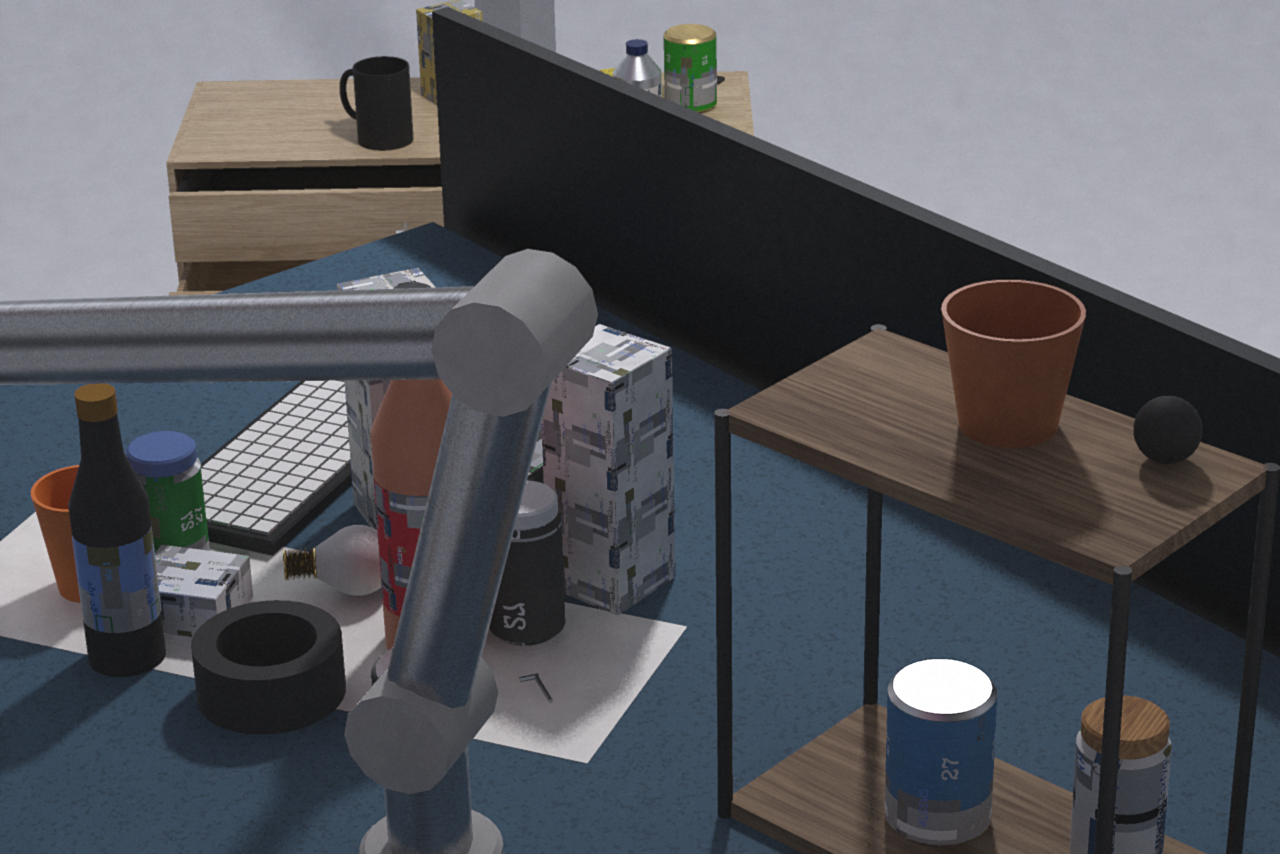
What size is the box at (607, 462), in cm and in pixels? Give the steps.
Real span ≈ 22.7 cm
Edge pixels: (605, 326), (610, 612)
Span in the image = sqrt((610 - 605)^2 + (612 - 326)^2) = 286 px
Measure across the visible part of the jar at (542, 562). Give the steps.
Real span ≈ 11.8 cm
Edge pixels: (522, 645), (557, 502)
Span in the image = sqrt((557 - 522)^2 + (645 - 502)^2) = 147 px
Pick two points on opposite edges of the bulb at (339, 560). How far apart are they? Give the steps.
Real span ≈ 7.7 cm
Edge pixels: (283, 565), (378, 558)
Span in the image = sqrt((378 - 283)^2 + (565 - 558)^2) = 95 px
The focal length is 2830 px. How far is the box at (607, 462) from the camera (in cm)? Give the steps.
Depth = focal length * real span / span in the image = 2830 * 22.7 / 286 = 224.6 cm
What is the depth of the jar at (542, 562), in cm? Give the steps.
Depth = focal length * real span / span in the image = 2830 * 11.8 / 147 = 227.2 cm
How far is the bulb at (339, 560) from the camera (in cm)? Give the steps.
Depth = focal length * real span / span in the image = 2830 * 7.7 / 95 = 229.4 cm
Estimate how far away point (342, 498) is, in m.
2.421
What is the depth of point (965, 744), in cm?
190.2
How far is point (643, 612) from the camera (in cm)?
224.7
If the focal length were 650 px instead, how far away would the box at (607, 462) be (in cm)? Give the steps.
Depth = focal length * real span / span in the image = 650 * 22.7 / 286 = 51.6 cm
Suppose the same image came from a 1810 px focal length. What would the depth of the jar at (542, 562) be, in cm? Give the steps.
Depth = focal length * real span / span in the image = 1810 * 11.8 / 147 = 145.3 cm
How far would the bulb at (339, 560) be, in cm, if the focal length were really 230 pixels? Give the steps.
Depth = focal length * real span / span in the image = 230 * 7.7 / 95 = 18.6 cm
